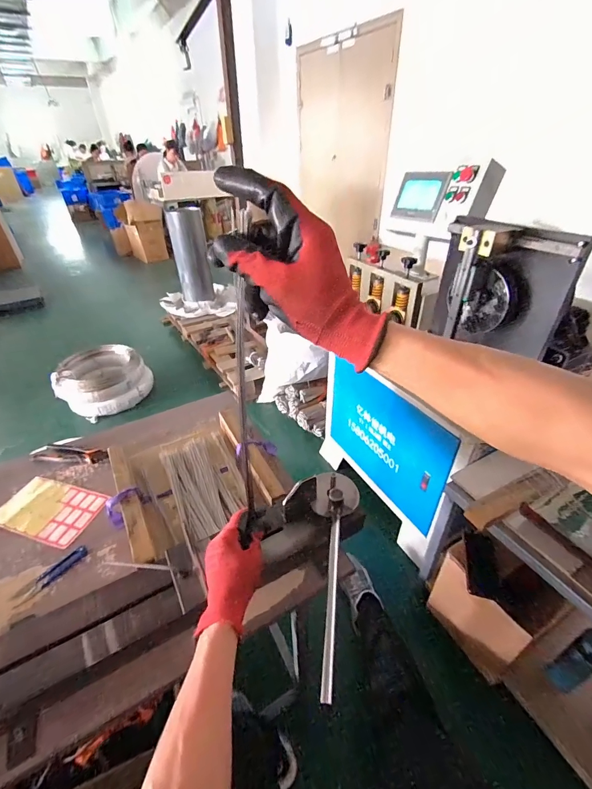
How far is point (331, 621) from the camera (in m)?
0.462
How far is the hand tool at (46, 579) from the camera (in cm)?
60.4
